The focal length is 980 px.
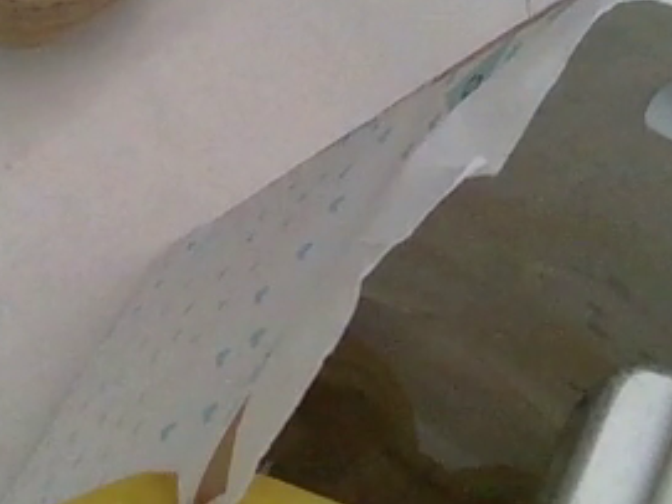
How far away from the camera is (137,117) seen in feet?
1.152

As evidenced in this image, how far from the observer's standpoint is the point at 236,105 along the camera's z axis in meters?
0.367

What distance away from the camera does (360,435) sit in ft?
1.037

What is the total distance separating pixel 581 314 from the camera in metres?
0.214

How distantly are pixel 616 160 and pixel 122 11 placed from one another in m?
0.241

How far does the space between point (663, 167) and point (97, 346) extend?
0.737 feet

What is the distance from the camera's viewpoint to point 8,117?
13.09 inches

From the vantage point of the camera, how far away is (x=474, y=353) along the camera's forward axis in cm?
25.6

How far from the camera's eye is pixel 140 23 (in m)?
0.357

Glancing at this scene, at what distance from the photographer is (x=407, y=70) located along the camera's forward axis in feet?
1.305

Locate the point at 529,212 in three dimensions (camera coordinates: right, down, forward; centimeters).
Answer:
(3.5, -0.8, 19.0)

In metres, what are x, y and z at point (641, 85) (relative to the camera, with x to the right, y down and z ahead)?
(0.040, -0.022, 0.136)

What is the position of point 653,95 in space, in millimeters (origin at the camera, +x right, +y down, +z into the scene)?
(42, -21, 139)

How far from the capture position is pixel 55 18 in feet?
0.925
